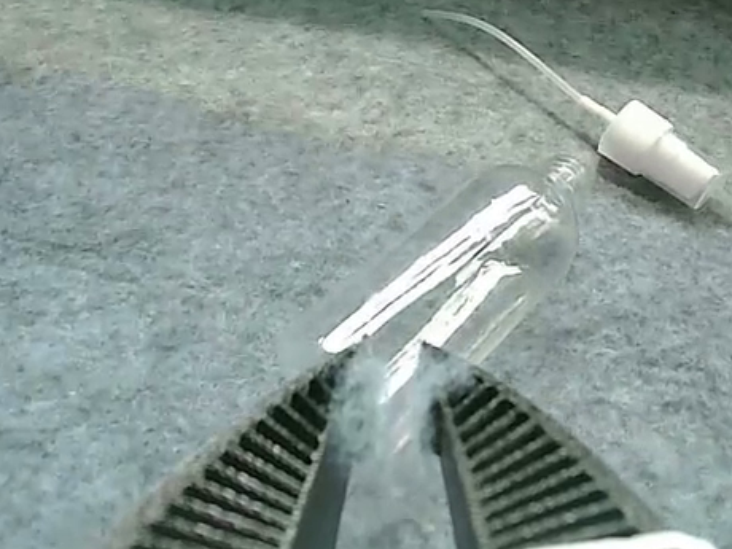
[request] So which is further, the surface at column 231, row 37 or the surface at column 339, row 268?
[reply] Probably the surface at column 231, row 37.
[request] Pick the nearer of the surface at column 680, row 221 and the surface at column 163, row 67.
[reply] the surface at column 680, row 221
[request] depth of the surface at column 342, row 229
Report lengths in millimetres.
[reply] The depth is 250 millimeters.
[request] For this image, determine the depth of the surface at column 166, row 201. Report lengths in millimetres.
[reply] About 257 millimeters from the camera.
